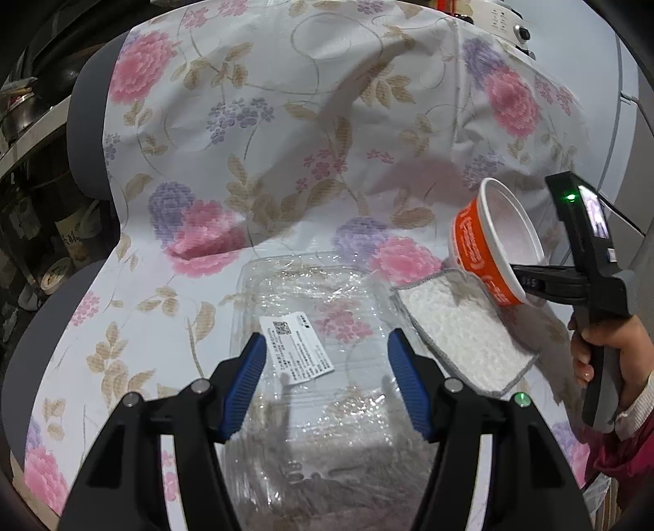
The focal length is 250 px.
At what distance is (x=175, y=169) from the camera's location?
0.776 ft

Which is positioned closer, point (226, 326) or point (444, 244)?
point (226, 326)

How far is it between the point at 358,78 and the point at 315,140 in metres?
0.085

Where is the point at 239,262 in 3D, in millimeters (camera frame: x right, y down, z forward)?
(-98, -16, 275)

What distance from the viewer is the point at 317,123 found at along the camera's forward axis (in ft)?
0.730

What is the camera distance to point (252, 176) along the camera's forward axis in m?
0.244

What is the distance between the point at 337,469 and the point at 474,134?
0.366 metres

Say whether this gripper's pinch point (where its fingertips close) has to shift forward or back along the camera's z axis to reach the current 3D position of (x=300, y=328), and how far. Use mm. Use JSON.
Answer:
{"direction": "forward", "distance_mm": 64}

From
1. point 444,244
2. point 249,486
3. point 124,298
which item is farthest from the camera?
point 444,244

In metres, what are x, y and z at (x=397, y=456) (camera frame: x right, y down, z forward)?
(0.045, 0.114, 0.125)

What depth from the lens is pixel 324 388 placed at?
0.527 ft

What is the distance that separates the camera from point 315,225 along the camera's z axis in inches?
12.06

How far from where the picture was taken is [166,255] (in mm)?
276

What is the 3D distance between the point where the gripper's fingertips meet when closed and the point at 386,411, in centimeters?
7.2

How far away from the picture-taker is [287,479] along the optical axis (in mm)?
111

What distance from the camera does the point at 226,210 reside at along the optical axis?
26.5cm

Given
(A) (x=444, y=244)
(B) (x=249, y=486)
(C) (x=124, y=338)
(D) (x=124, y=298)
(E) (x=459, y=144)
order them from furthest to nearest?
1. (A) (x=444, y=244)
2. (E) (x=459, y=144)
3. (D) (x=124, y=298)
4. (C) (x=124, y=338)
5. (B) (x=249, y=486)

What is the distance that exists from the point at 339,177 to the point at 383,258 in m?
0.108

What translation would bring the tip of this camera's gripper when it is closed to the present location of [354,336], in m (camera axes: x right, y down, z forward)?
(0.023, 0.014, 0.069)

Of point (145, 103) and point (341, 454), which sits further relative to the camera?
point (145, 103)

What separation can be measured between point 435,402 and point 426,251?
0.270 m

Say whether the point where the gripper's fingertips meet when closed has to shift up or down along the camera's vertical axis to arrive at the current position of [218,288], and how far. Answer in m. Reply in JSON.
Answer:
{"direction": "up", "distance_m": 0.022}

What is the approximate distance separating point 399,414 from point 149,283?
0.285 m

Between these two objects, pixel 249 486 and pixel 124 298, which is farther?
pixel 124 298

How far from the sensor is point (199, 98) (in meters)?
0.195

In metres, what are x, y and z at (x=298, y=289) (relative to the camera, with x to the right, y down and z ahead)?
(-0.027, 0.013, 0.242)

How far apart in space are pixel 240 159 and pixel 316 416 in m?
0.247
